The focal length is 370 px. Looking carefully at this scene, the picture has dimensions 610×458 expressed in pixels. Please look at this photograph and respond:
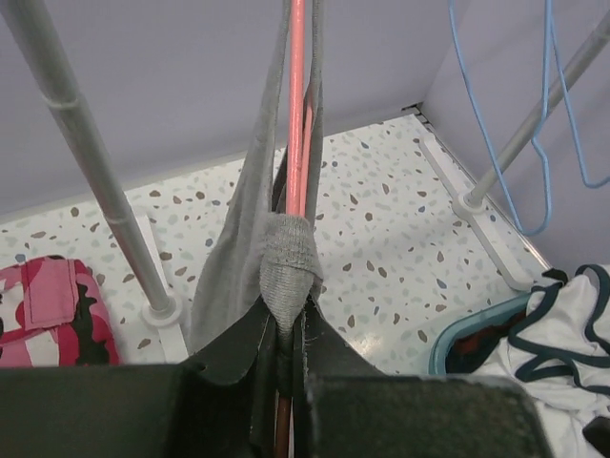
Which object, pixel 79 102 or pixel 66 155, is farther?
pixel 66 155

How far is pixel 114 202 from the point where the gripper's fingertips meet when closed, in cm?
22.9

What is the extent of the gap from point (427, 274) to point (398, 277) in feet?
0.175

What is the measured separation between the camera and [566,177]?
25.51 inches

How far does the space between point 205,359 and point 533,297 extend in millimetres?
572

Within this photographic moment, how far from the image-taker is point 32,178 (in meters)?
0.577

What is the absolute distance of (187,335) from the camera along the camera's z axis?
52.9 cm

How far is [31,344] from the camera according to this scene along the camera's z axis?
47.2 cm

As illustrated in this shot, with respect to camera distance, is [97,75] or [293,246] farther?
[97,75]

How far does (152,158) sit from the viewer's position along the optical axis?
0.665m

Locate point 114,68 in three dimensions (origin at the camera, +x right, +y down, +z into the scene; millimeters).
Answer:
(-270, -225, 506)

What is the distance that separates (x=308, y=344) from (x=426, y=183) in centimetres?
71.7

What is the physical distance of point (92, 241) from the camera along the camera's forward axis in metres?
0.588

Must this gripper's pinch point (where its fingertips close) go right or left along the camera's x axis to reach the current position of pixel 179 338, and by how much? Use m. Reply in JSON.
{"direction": "left", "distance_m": 0.173}

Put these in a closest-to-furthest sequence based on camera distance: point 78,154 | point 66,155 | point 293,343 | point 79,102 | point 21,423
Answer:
point 21,423
point 293,343
point 79,102
point 78,154
point 66,155

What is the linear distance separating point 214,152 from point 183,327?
1.143 feet

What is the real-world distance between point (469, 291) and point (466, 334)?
0.124 metres

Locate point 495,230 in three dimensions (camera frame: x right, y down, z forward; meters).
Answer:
(0.342, -0.003, 0.687)

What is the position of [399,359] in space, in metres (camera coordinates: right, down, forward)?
(0.133, 0.191, 0.556)

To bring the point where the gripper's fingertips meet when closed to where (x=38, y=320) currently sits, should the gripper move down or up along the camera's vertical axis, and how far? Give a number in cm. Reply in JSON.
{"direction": "down", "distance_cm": 8.8}

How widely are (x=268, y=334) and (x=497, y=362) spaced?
548mm

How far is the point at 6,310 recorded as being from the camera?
48.7 cm

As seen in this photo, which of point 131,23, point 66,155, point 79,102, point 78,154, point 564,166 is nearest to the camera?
point 79,102

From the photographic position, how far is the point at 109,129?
577 millimetres

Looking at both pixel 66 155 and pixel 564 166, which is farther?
pixel 564 166

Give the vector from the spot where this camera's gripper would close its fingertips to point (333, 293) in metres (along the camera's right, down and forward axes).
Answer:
(0.043, 0.074, 0.450)

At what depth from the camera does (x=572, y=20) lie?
0.566m
